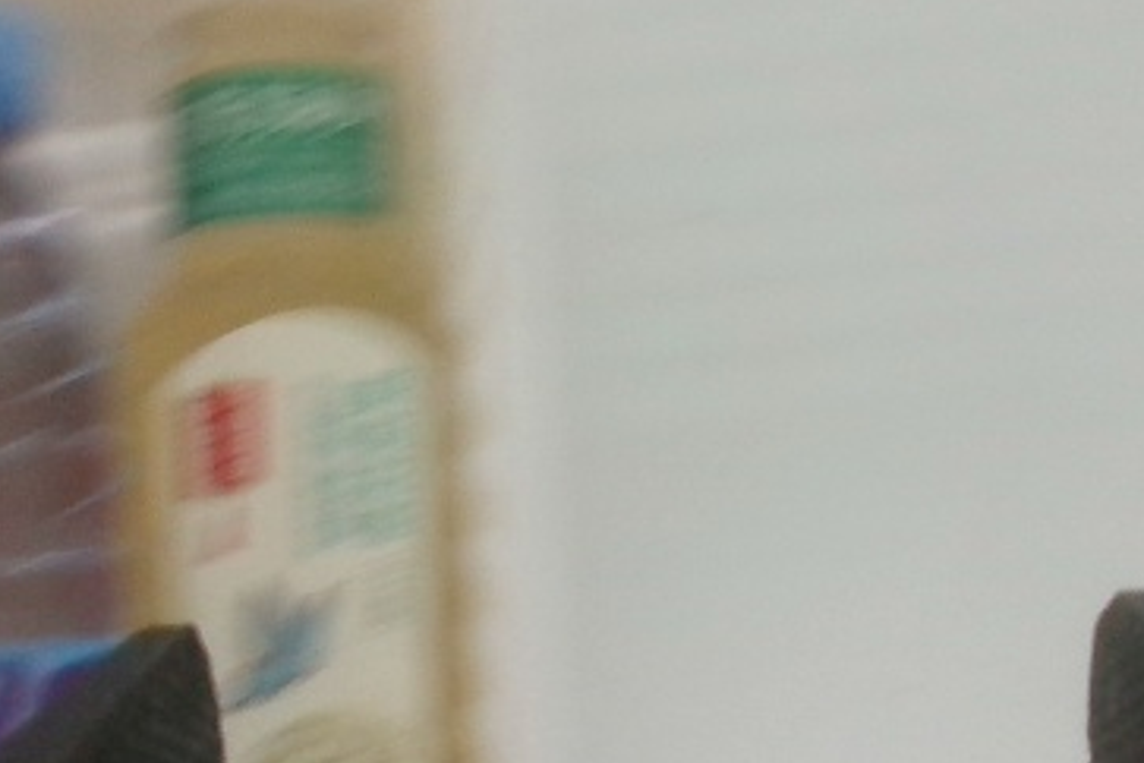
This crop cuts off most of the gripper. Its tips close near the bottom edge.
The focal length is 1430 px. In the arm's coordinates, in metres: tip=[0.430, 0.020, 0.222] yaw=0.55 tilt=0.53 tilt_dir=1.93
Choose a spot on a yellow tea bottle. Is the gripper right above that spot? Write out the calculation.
Yellow tea bottle: at (291, 531)
Spot straight below the gripper: (547, 637)
Offset right in the picture ≈ -0.047 m
Offset up in the picture ≈ 0.022 m
Picture right, in the arm's axes = (cos(yaw), sin(yaw)) = (cos(0.55), sin(0.55)) = (0.853, 0.523)
Picture up, in the arm's axes = (-sin(yaw), cos(yaw)) = (-0.523, 0.853)
Move = offset right * picture right + offset up * picture up = -0.047 * (0.853, 0.523) + 0.022 * (-0.523, 0.853) = (-0.052, -0.006) m
New position = tip + move = (0.430, 0.020) + (-0.052, -0.006) = (0.378, 0.014) m
Length of the move = sqrt((-0.052)^2 + (-0.006)^2) = 0.052 m
Lined up (within 0.02 m)? 0.052 >= 0.02, so no
